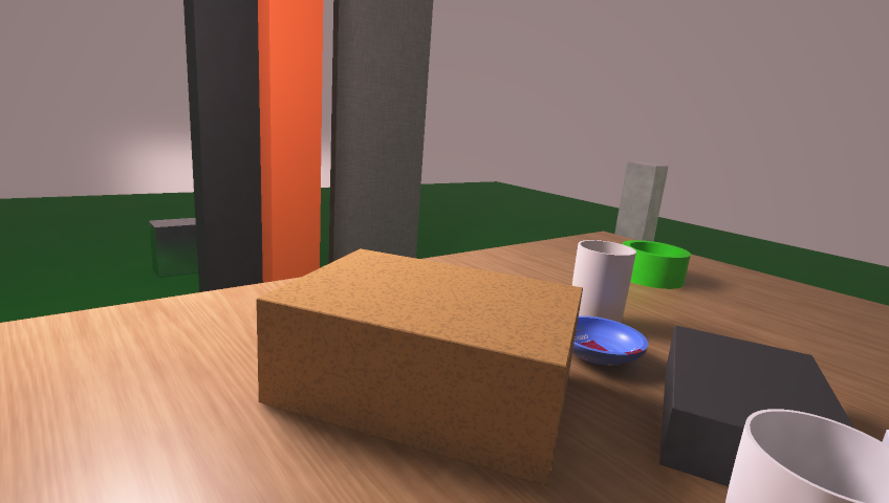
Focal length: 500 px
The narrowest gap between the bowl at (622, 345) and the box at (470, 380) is 1.0 cm.
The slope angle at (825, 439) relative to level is 90°.
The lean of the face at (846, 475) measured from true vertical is 1°.
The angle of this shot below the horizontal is 16°.
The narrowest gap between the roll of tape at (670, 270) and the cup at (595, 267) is 16.6 cm.
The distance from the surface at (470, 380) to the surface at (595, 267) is 27.6 cm.
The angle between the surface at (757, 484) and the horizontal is 90°.
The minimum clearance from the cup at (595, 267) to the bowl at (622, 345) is 1.7 cm.
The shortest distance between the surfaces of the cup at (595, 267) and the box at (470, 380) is 11.0 cm.
